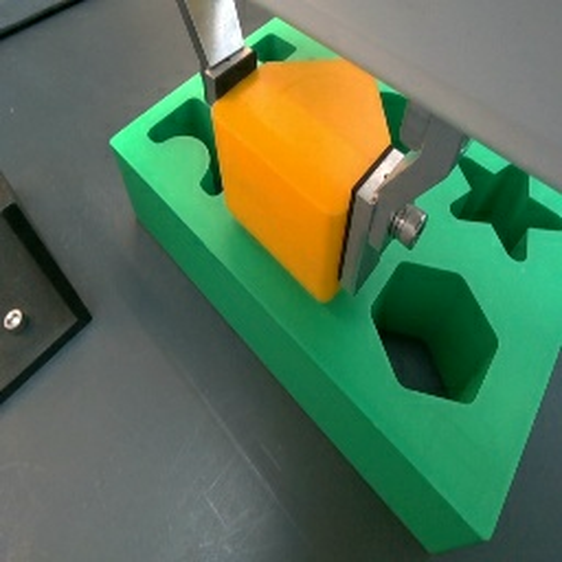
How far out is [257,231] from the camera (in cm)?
14.5

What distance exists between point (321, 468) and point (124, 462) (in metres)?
0.10

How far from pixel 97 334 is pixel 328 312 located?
13.7cm

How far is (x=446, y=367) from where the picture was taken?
0.580 feet

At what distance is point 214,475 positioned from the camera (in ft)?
0.54

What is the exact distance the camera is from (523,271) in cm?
15.5

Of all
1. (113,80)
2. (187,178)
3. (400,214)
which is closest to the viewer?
(400,214)

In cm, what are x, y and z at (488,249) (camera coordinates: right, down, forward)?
(10.1, -1.1, 16.0)

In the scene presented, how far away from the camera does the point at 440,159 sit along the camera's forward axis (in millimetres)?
85

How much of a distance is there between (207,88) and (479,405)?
0.14 metres

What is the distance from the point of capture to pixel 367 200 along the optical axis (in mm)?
103

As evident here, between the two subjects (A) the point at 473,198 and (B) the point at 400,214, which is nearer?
(B) the point at 400,214

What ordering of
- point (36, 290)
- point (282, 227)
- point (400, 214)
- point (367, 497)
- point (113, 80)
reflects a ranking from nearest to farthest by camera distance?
point (400, 214), point (282, 227), point (367, 497), point (36, 290), point (113, 80)

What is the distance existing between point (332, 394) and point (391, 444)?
26 mm

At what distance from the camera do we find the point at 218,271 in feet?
0.55

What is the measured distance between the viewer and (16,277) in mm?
209

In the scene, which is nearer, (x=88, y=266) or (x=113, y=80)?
(x=88, y=266)

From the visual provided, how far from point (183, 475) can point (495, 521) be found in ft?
0.42

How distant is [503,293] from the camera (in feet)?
0.49

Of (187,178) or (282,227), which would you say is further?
(187,178)

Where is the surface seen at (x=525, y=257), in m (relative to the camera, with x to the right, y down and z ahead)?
(0.117, -0.008, 0.159)

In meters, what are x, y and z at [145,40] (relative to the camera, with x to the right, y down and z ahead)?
(-0.127, -0.178, 0.336)
